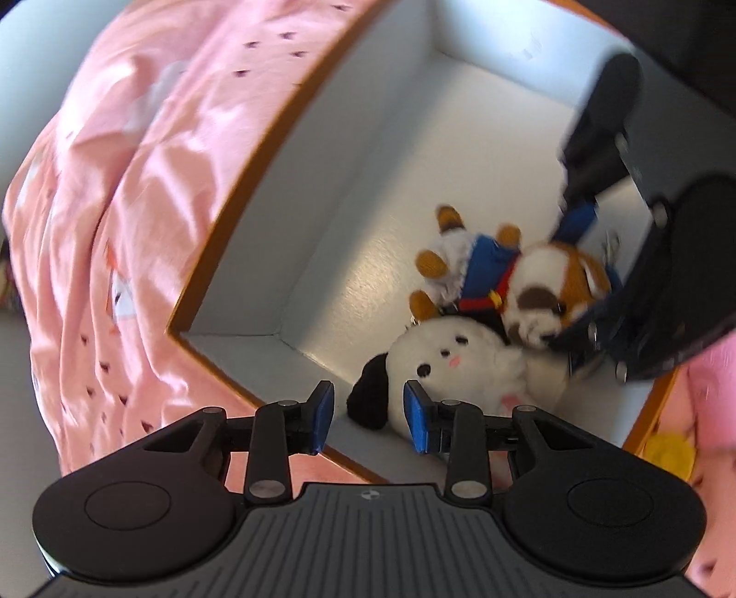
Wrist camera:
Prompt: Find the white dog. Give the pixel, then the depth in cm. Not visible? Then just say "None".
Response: (x=460, y=368), 16.1cm

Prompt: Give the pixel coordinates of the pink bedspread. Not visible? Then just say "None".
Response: (x=115, y=207)

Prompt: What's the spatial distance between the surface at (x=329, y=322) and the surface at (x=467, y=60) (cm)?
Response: 25.4

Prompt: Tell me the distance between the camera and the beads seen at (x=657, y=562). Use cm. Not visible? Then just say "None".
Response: None

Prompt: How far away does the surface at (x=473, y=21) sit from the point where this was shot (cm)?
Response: 18.6

